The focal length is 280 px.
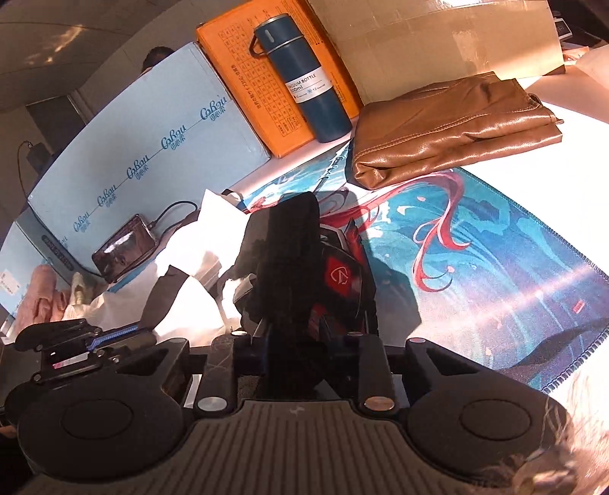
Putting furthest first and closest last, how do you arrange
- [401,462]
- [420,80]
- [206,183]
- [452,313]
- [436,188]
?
[206,183] → [420,80] → [436,188] → [452,313] → [401,462]

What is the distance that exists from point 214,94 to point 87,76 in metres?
4.432

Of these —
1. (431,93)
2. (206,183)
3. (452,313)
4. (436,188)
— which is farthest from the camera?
(206,183)

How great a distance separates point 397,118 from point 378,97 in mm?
151

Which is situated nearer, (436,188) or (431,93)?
(436,188)

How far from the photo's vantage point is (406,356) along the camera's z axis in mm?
83

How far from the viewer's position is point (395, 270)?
178mm

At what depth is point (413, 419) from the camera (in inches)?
1.96

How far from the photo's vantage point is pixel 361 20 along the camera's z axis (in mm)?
315

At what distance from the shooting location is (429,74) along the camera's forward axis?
351 mm

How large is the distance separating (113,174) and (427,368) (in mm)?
556

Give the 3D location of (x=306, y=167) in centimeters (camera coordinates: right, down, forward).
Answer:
(1.6, -12.3, 39.4)

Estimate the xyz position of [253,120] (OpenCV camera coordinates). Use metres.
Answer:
(-0.072, -0.230, 0.453)

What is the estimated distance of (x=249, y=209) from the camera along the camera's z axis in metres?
0.379

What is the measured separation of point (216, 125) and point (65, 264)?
0.487 m

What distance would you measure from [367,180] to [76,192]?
52.8 centimetres

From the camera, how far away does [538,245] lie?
12.5 centimetres

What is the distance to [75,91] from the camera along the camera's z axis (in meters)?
2.821

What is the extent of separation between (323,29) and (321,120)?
0.162 m

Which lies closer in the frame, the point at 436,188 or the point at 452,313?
the point at 452,313

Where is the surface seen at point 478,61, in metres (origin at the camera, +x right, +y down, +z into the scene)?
(0.295, -0.308, 0.305)

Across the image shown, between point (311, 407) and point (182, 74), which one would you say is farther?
point (182, 74)

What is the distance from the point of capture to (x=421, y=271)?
166 mm
